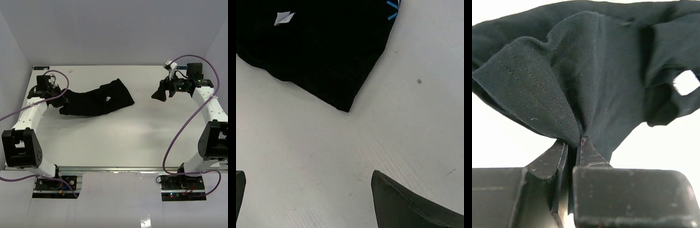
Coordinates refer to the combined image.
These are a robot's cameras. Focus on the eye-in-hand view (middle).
What's the horizontal offset of the t-shirt near (304, 39) from the tool tip in this view? Report lengths in centimeters. Something like 1.5 cm to the left.
How far does the arm still need to advance before the fingertips are even with the t-shirt near (304, 39)? Report lengths in centimeters. It's 27.7 cm.
